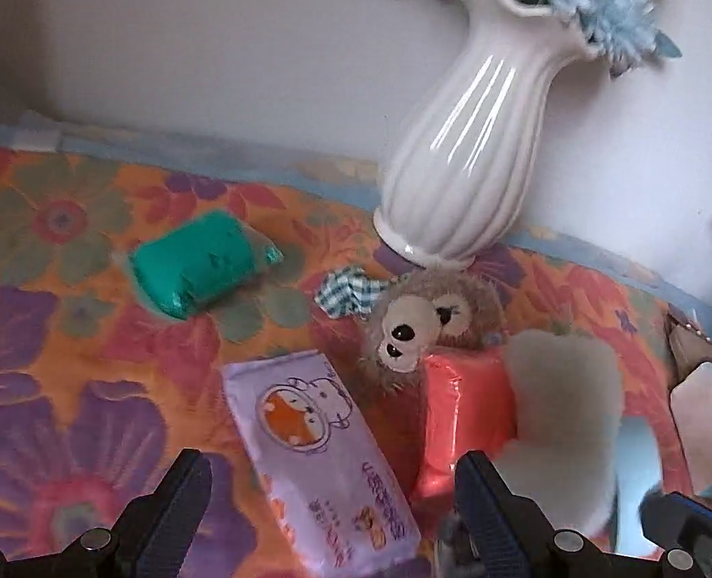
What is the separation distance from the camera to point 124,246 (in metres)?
0.189

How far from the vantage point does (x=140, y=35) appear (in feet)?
0.796

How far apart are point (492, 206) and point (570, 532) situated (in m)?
0.182

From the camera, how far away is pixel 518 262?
301 millimetres

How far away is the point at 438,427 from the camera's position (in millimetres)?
144

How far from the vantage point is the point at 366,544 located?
4.48 inches

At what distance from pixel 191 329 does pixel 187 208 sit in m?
0.087

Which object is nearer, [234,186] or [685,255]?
[234,186]

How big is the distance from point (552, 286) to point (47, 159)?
0.365 meters

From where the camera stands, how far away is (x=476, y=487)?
3.66 inches

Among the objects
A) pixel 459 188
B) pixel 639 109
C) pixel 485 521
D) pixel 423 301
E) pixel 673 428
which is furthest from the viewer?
pixel 639 109

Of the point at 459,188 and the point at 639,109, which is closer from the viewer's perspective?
the point at 459,188

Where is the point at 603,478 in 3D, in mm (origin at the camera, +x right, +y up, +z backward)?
(97, -69, -129)

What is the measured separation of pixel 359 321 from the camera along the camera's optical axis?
20.7 cm

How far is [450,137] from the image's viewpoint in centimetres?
20.7

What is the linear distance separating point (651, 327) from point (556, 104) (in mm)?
219

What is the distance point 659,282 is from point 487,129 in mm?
410

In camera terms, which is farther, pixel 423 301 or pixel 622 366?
pixel 622 366

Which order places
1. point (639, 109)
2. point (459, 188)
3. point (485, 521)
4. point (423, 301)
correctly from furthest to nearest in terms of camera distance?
point (639, 109), point (459, 188), point (423, 301), point (485, 521)

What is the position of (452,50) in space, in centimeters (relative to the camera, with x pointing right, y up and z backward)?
(7.6, 18.6, -28.1)

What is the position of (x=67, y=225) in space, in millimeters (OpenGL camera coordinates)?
(-154, 40, -186)

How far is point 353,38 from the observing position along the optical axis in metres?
0.271

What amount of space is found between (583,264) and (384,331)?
0.913 feet
